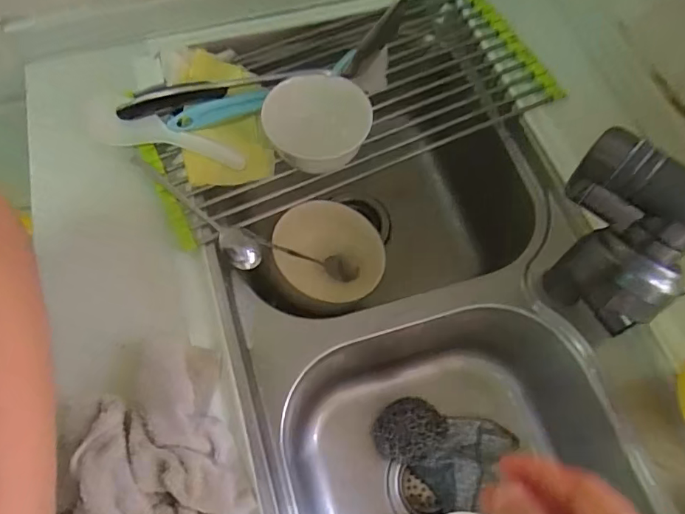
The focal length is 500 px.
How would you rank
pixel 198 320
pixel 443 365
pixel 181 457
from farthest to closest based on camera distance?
pixel 443 365 → pixel 198 320 → pixel 181 457

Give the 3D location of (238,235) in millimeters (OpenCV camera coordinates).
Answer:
(-107, -22, 514)

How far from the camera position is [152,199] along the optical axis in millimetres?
531

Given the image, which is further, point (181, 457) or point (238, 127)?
point (238, 127)

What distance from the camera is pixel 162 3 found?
608 mm

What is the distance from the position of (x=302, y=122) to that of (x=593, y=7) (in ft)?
1.418

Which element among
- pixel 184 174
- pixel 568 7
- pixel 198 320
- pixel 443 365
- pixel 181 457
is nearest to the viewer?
pixel 181 457

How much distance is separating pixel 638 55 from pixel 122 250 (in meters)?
0.613

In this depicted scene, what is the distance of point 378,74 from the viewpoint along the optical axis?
0.566 meters

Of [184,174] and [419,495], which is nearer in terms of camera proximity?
[184,174]

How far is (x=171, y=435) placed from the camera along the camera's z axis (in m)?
0.407

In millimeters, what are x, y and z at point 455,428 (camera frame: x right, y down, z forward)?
(131, 201, 594)

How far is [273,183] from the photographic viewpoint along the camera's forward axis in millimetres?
530

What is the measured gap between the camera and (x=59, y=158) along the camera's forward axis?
546 millimetres

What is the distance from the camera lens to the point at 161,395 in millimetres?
420

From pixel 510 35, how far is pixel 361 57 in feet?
0.746

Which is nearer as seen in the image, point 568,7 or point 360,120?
point 360,120

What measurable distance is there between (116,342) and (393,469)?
32.9 cm

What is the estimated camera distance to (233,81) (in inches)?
21.23

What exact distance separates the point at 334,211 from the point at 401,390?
0.229 meters

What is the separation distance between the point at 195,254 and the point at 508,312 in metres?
0.321

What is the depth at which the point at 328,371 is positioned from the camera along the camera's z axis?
1.735ft

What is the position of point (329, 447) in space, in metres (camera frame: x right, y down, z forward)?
(-0.016, 0.230, 0.610)
